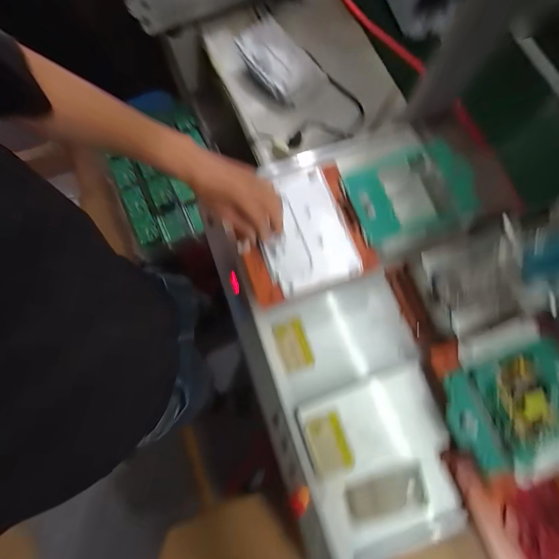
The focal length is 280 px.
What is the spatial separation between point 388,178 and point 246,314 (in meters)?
0.352

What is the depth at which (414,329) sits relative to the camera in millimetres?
482

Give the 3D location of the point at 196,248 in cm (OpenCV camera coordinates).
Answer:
(-26.4, -9.8, 90.7)

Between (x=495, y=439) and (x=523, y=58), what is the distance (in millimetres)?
897

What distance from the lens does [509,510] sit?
40.5 centimetres

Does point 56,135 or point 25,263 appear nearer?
point 25,263

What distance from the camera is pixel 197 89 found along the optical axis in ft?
3.181

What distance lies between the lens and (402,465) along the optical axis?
0.427 m

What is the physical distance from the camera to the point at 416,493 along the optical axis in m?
0.424

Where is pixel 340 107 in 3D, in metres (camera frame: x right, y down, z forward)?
(0.165, -0.467, 0.771)

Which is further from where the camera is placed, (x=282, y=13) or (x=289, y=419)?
(x=282, y=13)

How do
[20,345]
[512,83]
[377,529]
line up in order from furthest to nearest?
[512,83] → [377,529] → [20,345]

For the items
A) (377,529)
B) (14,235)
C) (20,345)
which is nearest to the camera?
(14,235)

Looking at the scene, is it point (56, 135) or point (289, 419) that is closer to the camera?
point (289, 419)

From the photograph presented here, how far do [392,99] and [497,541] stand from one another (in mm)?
841

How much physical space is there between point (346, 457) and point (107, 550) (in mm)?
1384

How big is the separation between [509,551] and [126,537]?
1442mm

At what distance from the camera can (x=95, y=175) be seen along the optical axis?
87.1 centimetres

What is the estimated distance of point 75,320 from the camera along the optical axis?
11.58 inches

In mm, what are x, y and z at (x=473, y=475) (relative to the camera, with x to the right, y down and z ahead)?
(281, 284, 413)

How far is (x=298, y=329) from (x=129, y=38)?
1.107 metres

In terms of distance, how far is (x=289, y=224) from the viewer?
0.472 metres

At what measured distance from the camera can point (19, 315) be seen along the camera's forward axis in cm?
27.3
